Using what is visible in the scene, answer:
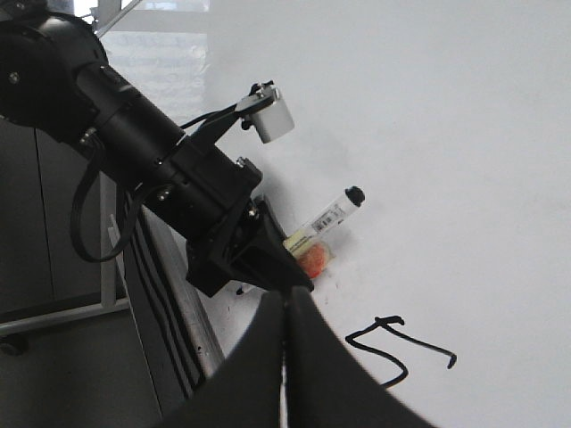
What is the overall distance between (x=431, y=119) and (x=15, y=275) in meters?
1.117

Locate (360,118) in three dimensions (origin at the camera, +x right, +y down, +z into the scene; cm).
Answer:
(6.5, -7.8, 39.3)

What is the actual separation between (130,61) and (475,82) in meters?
0.492

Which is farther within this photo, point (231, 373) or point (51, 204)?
point (51, 204)

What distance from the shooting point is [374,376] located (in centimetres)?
29.2

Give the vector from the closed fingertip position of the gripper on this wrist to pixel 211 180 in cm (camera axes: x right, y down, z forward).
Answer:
(-5.1, -4.7, 16.2)

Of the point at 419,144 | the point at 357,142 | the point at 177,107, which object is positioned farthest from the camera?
the point at 177,107

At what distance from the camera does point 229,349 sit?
35.2cm

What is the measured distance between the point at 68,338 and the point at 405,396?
3.949 feet

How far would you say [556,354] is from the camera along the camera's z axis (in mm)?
249

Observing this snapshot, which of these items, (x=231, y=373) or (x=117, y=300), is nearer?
(x=231, y=373)

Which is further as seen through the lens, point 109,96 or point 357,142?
point 357,142

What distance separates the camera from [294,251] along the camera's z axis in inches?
12.64

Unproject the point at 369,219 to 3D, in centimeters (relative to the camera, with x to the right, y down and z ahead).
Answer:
(6.4, 1.2, 34.4)

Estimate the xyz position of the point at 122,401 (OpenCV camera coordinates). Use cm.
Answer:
(-42.1, 49.8, 111.5)

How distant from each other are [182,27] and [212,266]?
47.7 cm

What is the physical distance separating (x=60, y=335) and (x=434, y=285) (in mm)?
1234

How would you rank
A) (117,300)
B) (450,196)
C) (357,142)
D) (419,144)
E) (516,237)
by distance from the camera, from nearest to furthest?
(516,237), (450,196), (419,144), (357,142), (117,300)

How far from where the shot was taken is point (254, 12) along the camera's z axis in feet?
1.789

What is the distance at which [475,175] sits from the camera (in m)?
0.318

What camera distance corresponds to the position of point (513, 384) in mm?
253

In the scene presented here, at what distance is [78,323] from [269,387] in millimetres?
1365

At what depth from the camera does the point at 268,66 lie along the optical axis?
1.600ft

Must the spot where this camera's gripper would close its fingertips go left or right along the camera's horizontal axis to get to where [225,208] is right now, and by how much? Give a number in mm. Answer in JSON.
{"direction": "left", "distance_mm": 42}

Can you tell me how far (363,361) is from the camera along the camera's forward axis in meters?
0.300

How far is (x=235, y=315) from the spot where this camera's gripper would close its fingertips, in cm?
25.8

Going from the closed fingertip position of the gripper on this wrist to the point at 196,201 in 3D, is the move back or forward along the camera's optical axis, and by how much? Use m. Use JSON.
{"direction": "forward", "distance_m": 0.160}
